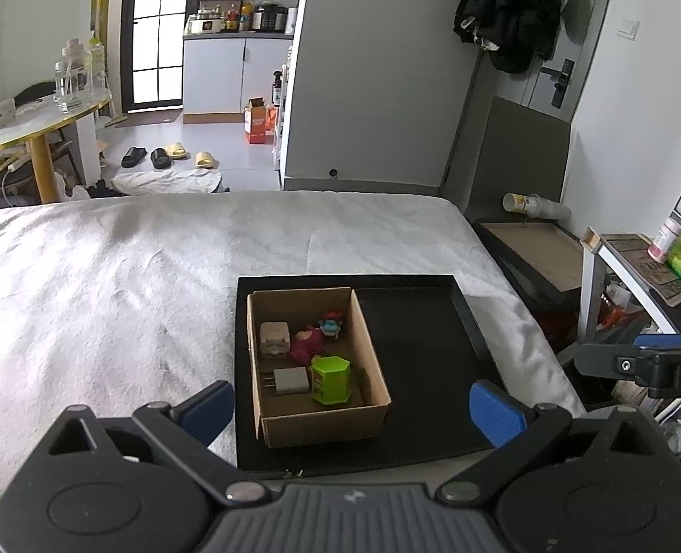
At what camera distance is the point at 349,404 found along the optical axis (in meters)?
0.476

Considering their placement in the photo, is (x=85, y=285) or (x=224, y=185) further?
(x=224, y=185)

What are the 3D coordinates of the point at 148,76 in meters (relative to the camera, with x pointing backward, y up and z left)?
(-2.717, 1.883, 1.789)

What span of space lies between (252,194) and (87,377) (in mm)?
619

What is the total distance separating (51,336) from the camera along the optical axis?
491mm

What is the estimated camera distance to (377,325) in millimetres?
618

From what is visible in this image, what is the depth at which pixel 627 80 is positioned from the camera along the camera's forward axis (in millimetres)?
759

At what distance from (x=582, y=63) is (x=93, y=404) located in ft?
5.347

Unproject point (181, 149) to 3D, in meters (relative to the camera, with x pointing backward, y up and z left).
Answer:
(-2.089, 0.815, 1.012)

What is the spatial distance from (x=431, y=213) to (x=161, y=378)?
766mm

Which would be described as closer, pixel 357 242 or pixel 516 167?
pixel 357 242

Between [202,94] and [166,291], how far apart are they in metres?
2.581

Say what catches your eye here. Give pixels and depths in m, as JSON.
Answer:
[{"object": "grey plug adapter", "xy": [290, 381], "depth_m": 0.484}, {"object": "beige blocky toy", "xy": [273, 339], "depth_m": 0.501}, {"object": "green hexagonal container", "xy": [331, 378], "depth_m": 0.450}, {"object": "black tray", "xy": [432, 361], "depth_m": 0.574}, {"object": "white bedspread", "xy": [110, 287], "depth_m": 0.609}, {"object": "cardboard box", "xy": [318, 420], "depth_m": 0.386}]

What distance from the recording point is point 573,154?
3.532 ft

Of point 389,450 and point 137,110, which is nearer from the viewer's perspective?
point 389,450

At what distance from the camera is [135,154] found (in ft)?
6.520

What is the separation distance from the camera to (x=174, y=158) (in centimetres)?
206.9

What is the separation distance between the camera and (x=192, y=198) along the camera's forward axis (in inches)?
34.83
